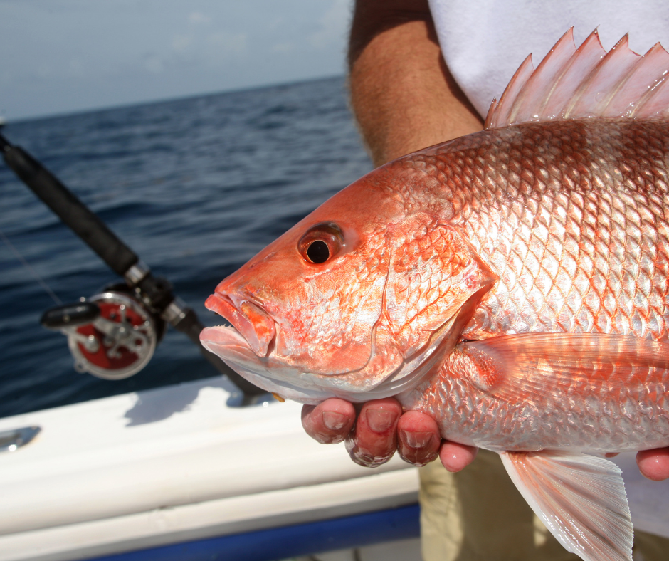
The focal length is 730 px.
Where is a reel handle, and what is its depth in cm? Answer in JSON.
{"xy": [70, 315], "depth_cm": 69.6}
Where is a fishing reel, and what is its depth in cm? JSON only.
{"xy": [107, 332], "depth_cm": 74.4}
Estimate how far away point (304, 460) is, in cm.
63.6
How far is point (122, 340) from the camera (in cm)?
75.4
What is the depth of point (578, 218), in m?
0.416
